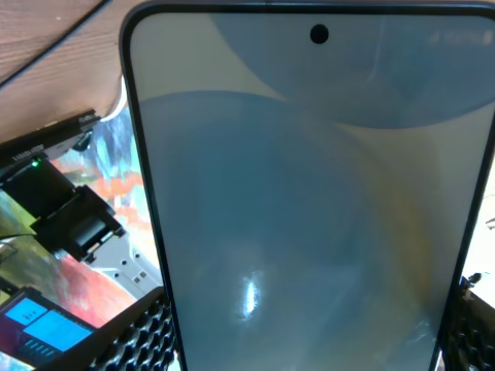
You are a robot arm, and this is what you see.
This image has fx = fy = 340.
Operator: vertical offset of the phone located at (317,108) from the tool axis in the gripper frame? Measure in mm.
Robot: 56 mm up
